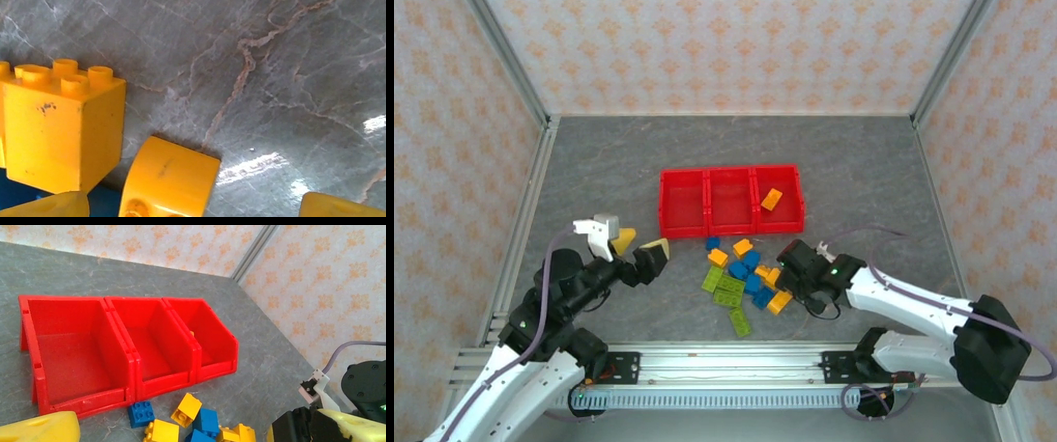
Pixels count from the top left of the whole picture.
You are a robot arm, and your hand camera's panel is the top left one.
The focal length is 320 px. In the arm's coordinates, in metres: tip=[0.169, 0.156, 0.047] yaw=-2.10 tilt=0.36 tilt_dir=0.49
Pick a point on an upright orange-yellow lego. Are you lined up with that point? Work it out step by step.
Upright orange-yellow lego: pixel (52, 131)
Spot straight below the gripper: (222, 153)
Offset right in the image ≈ -0.052 m
Offset up in the image ≈ 0.016 m
Image right, in the arm's axes = (cos(yaw), sin(yaw)) = (cos(-2.10), sin(-2.10)) = (-0.505, -0.863)
Image up, in the arm's axes = (-sin(yaw), cos(yaw)) = (0.863, -0.505)
Move = offset right × image right + offset up × image up = -0.052 × (-0.505, -0.863) + 0.016 × (0.863, -0.505) = (0.040, 0.037) m
Target = tip + move = (0.169, 0.156) + (0.040, 0.037) = (0.209, 0.193) m
Length of the move = √(0.040² + 0.037²) = 0.054 m
Lined up (within 0.02 m)? 0.054 ≥ 0.02, so no
